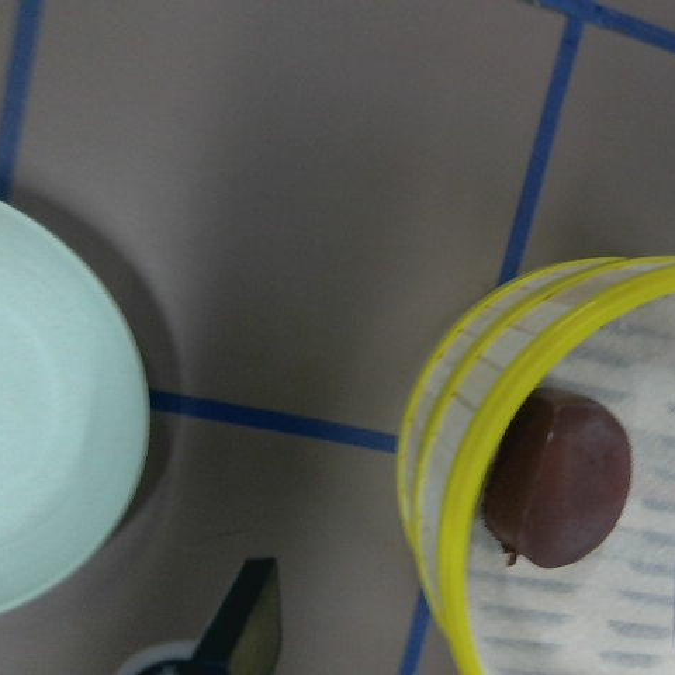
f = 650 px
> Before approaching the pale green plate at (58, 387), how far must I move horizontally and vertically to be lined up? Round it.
left 19 centimetres and up 2 centimetres
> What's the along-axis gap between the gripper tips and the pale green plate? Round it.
about 15 centimetres
